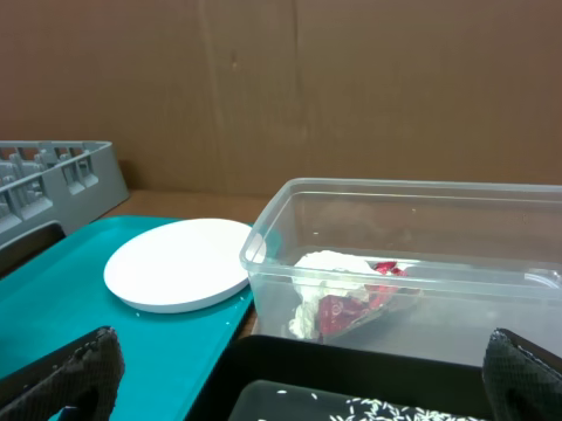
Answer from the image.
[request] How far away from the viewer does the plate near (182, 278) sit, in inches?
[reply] 17.5
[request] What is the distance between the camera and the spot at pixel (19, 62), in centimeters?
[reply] 71.1
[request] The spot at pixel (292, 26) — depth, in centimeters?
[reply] 54.0
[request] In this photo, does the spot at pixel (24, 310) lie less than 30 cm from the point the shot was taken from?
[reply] no
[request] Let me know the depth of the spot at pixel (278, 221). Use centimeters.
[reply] 38.0
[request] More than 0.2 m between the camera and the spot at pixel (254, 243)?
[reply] yes
